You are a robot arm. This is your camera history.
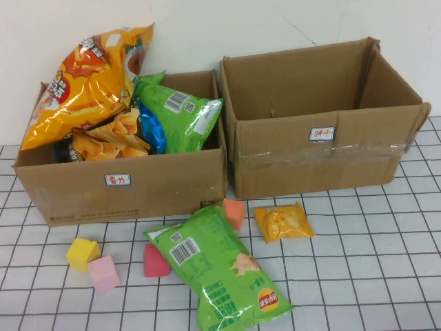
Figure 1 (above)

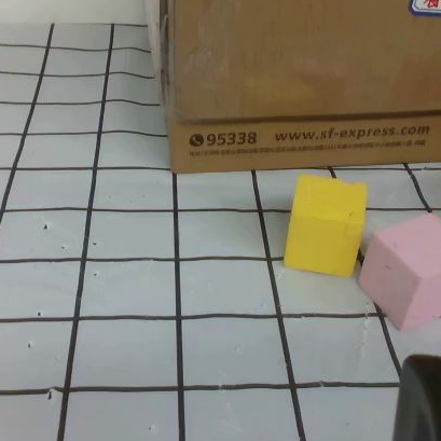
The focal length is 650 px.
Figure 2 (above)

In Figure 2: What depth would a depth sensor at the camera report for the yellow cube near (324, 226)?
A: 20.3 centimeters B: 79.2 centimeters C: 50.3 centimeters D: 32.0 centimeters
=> D
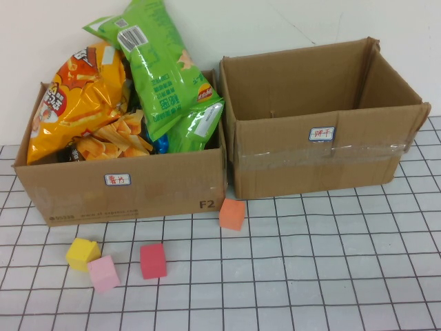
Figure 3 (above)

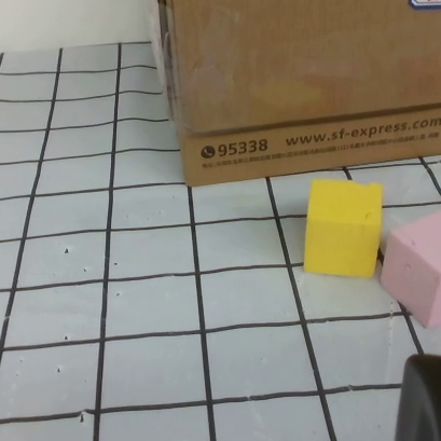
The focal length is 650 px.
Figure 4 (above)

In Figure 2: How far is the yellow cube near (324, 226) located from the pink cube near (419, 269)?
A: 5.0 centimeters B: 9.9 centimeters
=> A
